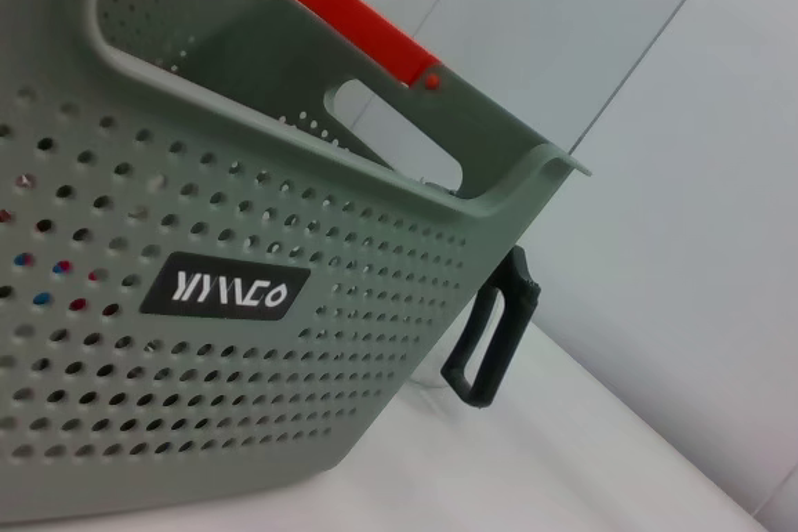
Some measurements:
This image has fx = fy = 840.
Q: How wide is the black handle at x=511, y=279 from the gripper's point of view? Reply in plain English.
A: Edge to edge, the black handle at x=511, y=279 spans 3.9 cm.
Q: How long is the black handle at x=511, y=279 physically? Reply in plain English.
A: Tip to tip, the black handle at x=511, y=279 measures about 10.0 cm.
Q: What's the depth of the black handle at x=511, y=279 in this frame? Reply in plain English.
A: The photo places the black handle at x=511, y=279 at a depth of 54.6 cm.
